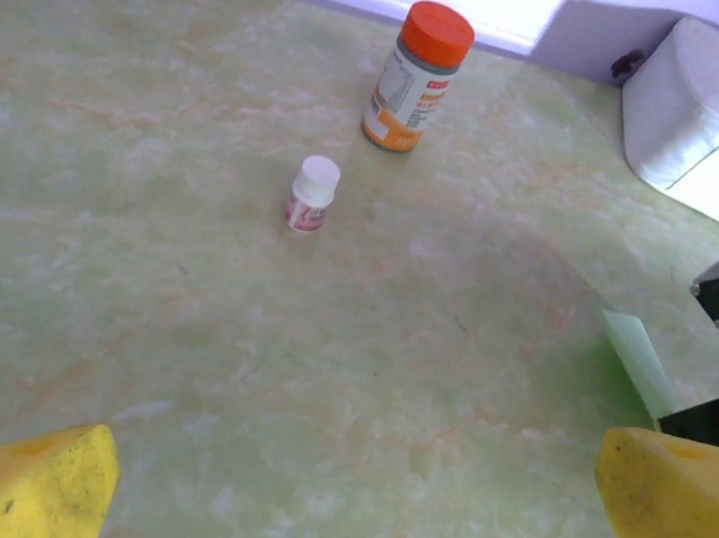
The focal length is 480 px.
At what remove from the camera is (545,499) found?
292mm

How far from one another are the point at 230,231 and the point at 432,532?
219 millimetres

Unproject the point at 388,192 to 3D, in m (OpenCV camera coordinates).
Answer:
(0.024, -0.062, 0.393)

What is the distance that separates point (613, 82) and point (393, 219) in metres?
0.468

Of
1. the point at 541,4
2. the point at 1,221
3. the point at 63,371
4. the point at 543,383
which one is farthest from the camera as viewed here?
the point at 541,4

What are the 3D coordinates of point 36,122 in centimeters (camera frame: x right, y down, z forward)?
(-21.9, -9.9, 31.9)

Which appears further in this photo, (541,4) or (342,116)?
(541,4)

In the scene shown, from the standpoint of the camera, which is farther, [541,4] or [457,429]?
[541,4]

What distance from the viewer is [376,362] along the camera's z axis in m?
0.305

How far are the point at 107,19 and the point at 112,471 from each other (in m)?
0.424

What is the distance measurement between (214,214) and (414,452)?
200mm

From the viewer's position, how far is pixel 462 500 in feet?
0.903

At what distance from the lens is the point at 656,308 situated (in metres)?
0.423

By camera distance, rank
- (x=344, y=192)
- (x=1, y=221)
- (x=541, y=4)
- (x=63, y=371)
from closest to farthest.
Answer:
(x=63, y=371)
(x=1, y=221)
(x=344, y=192)
(x=541, y=4)

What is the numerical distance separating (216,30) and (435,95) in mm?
216

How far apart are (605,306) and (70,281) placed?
39.2 centimetres

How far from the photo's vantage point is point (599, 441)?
327 millimetres

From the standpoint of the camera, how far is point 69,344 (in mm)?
251

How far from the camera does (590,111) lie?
0.580 m

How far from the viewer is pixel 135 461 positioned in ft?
0.762

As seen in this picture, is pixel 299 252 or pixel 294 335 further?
pixel 299 252

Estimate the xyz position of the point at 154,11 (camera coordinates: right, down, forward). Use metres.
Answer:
(-0.182, -0.228, 0.421)

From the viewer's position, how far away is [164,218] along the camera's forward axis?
31.2 centimetres
